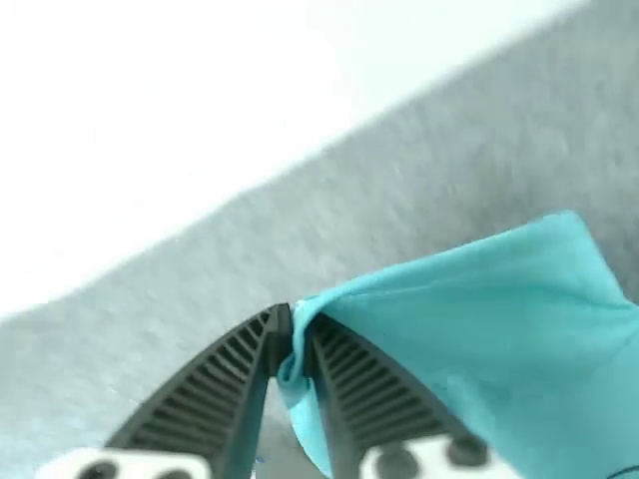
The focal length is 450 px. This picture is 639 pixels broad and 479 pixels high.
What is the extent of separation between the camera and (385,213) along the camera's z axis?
411 millimetres

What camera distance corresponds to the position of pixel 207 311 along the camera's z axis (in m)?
0.441

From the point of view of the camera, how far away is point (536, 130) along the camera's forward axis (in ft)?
1.276

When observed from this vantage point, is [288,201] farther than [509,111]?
Yes

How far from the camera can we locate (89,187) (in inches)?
17.59

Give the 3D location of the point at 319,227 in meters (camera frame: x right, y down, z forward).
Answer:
(0.002, -0.013, 0.432)

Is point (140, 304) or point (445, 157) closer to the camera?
point (445, 157)

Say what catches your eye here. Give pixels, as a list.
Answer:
- teal shirt [469,320]

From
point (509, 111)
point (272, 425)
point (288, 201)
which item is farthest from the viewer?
point (288, 201)

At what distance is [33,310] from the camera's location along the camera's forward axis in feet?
1.753

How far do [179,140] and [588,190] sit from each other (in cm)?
35.3

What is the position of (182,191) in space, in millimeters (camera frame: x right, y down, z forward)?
(-139, -50, 462)

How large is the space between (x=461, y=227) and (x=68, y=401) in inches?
16.65

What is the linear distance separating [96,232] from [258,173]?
183 mm

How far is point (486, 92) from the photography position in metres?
0.422

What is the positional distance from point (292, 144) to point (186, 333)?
215 millimetres

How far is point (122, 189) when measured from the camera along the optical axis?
0.449m

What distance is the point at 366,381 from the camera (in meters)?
0.099
